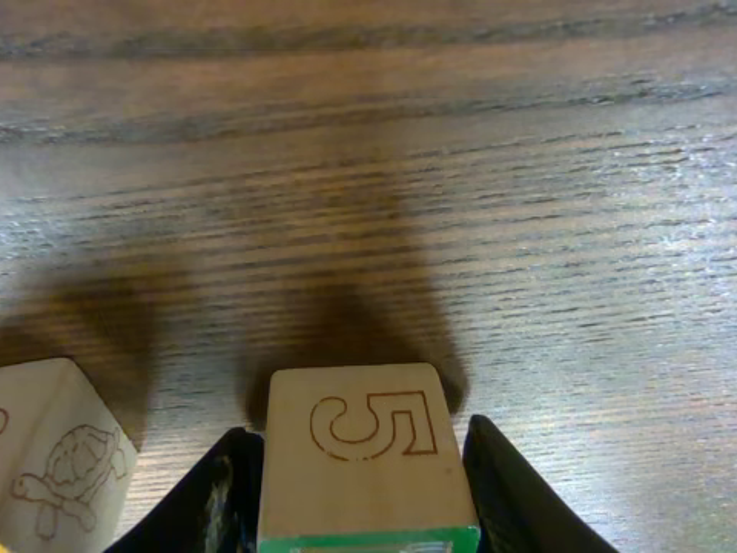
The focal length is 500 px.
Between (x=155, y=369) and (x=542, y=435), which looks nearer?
(x=155, y=369)

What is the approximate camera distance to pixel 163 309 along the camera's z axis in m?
0.079

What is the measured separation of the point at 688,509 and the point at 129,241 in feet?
0.477

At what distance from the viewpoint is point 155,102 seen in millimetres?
61

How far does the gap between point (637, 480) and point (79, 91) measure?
0.136 meters

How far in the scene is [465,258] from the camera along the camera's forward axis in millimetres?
79

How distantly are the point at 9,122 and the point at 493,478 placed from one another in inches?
3.23

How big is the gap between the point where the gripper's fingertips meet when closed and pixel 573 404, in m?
0.048

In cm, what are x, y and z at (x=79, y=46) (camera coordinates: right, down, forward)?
(-3.4, -2.7, 5.7)

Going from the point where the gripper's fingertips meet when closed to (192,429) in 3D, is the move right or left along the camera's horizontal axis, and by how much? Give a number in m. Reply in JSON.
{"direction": "left", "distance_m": 0.029}

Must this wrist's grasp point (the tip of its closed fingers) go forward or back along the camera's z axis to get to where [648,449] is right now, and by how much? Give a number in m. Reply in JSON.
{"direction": "forward", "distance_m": 0.018}

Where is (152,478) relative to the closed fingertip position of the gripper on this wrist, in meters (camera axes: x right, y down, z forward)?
(-0.041, 0.010, 0.010)

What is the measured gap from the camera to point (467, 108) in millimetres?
65

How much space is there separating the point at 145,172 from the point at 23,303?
0.105ft

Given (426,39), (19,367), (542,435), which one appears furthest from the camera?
(542,435)

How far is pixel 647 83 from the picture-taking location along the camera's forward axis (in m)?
0.066

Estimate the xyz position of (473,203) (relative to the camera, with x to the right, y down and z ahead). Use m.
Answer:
(0.015, -0.011, 0.073)

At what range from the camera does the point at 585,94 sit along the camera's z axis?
0.066 m

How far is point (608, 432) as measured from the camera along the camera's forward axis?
108 mm

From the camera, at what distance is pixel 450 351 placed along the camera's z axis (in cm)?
9.0

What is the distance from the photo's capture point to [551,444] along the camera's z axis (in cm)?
10.9

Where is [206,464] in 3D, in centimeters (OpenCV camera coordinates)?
(-2.6, 3.0, 7.7)

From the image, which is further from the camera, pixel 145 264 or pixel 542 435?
pixel 542 435

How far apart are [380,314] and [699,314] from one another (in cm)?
5.7

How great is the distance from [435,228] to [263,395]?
45 millimetres

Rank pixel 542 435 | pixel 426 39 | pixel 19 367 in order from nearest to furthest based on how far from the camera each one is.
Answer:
pixel 426 39 < pixel 19 367 < pixel 542 435

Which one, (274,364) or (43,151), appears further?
(274,364)
